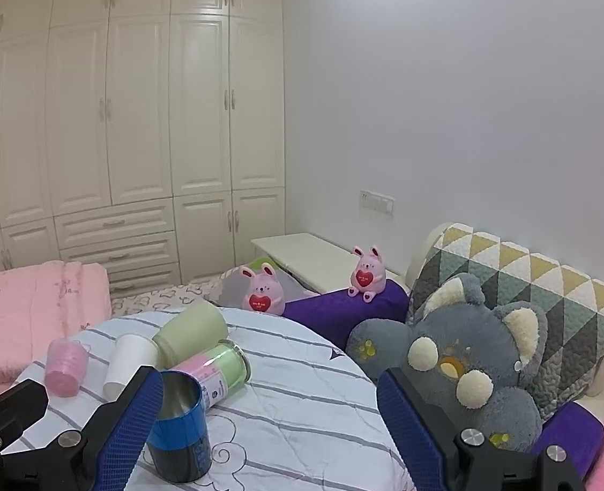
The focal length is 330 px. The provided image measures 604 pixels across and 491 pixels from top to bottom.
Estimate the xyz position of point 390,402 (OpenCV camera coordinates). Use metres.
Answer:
(0.032, 0.053, 0.103)

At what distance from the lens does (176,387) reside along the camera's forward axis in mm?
269

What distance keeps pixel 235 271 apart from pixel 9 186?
5.024 ft

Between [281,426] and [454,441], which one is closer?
[454,441]

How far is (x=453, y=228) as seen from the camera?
3.471 ft

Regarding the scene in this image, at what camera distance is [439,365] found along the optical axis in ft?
2.456

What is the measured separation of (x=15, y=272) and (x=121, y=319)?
115.9 cm

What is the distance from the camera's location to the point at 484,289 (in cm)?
83.7

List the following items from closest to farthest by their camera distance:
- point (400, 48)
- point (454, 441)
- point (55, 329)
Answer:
point (454, 441), point (55, 329), point (400, 48)

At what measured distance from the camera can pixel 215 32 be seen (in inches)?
71.89

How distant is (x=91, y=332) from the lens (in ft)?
1.659

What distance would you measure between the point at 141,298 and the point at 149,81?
1.322 m

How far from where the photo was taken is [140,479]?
246mm

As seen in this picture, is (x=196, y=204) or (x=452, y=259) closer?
(x=452, y=259)

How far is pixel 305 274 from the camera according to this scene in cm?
147.1

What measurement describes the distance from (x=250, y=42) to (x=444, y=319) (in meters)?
2.087

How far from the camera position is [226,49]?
1897mm

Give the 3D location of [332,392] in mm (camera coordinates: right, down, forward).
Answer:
(43, 194, 409)

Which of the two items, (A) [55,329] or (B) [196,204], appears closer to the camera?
(A) [55,329]

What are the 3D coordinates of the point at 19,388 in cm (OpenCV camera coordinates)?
(-11.3, 5.5, 8.7)

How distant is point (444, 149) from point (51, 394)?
53.45 inches

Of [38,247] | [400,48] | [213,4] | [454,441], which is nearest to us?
[454,441]

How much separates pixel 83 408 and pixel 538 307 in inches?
37.48
